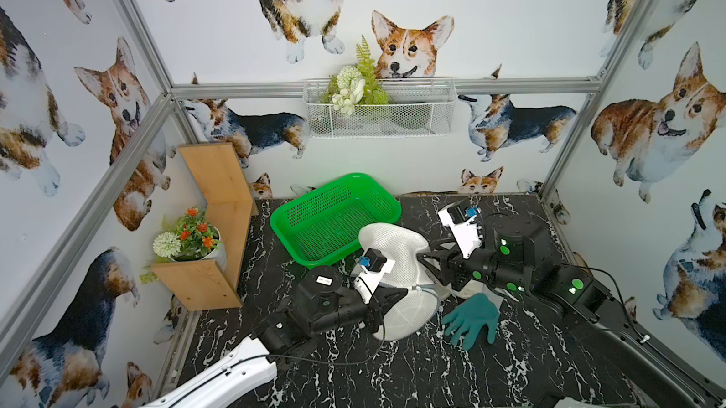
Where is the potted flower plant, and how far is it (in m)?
(192, 237), 0.840 m
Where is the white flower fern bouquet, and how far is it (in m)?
(350, 88), 0.810 m
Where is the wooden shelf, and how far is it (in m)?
(199, 285), 0.853 m
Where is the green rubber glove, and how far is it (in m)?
(478, 310), 0.945 m
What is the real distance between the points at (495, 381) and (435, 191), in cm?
68.5
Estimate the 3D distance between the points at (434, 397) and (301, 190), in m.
0.81
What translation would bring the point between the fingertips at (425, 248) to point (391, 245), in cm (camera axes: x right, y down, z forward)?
-6.7, -0.6, -1.1
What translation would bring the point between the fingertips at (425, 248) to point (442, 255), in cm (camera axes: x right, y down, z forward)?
1.4, 0.7, -8.9
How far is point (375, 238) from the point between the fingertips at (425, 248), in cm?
10.1
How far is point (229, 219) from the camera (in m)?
1.08
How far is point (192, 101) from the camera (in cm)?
98.0
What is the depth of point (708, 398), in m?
0.40
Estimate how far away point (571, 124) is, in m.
1.06
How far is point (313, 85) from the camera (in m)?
0.93
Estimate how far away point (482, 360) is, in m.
0.87
